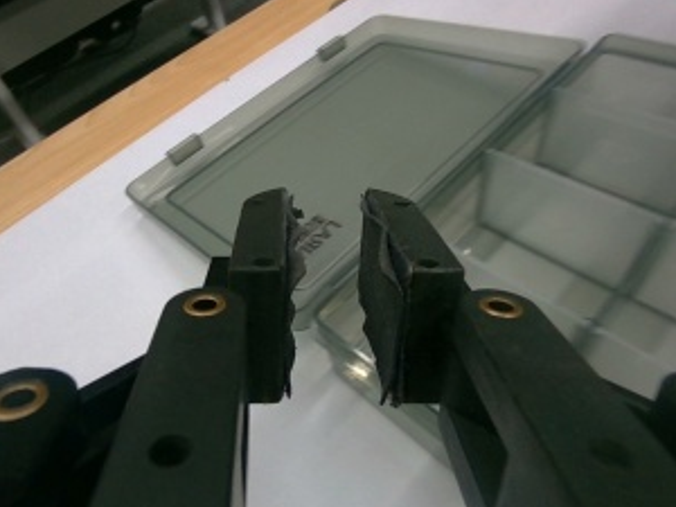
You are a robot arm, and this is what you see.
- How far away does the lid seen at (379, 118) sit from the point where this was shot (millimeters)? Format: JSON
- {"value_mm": 277}
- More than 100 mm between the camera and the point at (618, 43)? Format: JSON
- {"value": true}
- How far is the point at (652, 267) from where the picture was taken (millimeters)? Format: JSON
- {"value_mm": 176}
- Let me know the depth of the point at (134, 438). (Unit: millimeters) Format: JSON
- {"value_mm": 50}
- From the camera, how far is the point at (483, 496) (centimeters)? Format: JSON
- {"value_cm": 7.0}
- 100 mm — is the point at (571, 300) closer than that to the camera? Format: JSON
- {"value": false}
